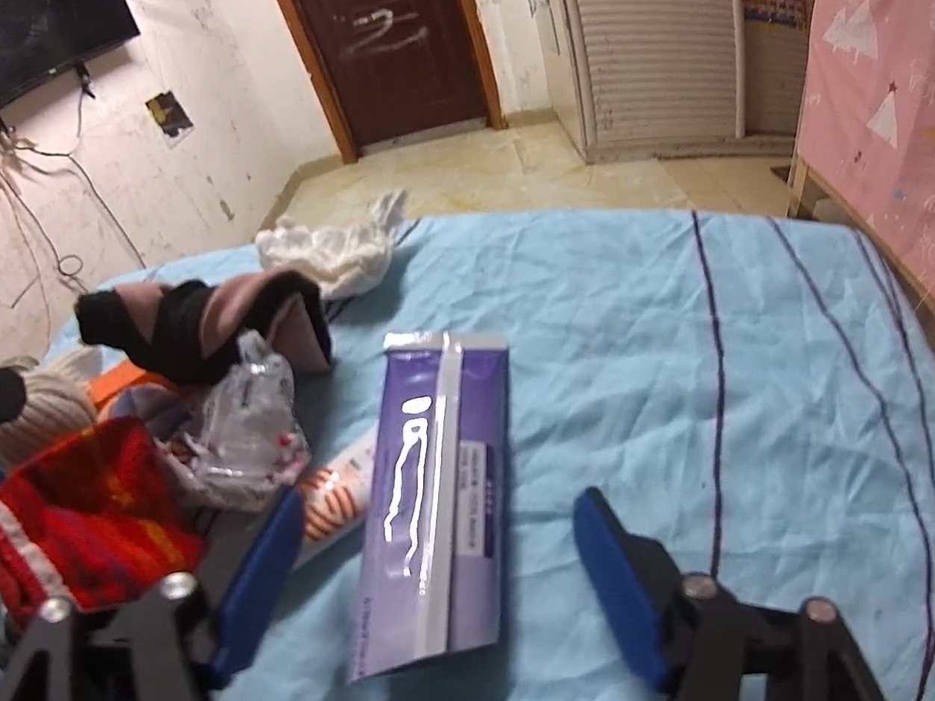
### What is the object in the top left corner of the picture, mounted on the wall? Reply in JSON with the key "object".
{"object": "black flat-screen TV"}

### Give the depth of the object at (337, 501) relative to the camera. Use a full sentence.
In this image, the depth of the object at (337, 501) is roughly 0.133 m.

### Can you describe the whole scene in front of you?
I'm looking across a light blue cloth with dark lines, with a shiny purple packet lying between my two blue-tipped gripper fingers. On the left is a pile of crumpled fabric items and a clear plastic bag. Behind the cloth are a tiled floor, a dark reddish-brown door, and scuffed white walls with a black screen at the upper left.

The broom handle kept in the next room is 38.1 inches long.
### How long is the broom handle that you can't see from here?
The broom handle is 38.1 inches long.

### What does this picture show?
It shows a robot gripper's view of a purple packet on a light blue cloth, with assorted fabric items to the left and a room with a closed door in the background.

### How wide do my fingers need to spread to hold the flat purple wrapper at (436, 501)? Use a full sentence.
The flat purple wrapper at (436, 501) measures 0.037 m across.

